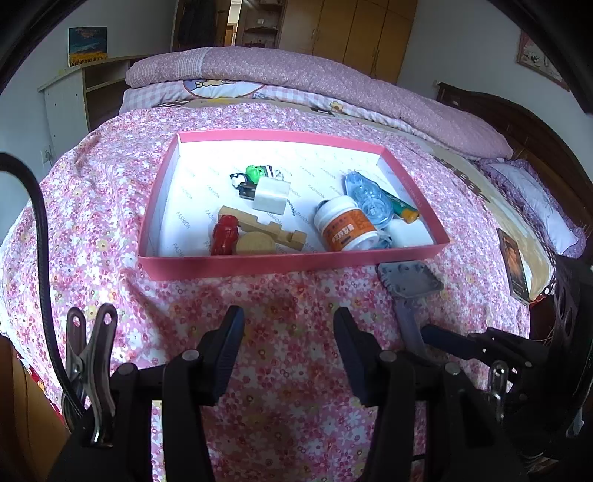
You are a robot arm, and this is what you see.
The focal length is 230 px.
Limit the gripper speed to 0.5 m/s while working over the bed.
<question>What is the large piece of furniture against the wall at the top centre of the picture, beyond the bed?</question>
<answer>It is a wooden wardrobe with tall doors.</answer>
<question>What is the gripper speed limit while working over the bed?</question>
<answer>0.5 m/s</answer>
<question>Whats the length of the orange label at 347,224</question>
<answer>Around 3.8 cm, longest side.</answer>
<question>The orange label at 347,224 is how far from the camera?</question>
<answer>Maybe 16.6 cm.</answer>
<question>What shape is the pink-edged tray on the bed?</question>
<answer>Rectangular</answer>
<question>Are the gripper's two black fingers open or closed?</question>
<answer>Open</answer>
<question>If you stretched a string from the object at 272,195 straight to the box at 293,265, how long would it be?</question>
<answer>My estimate is 6.5 cm.</answer>
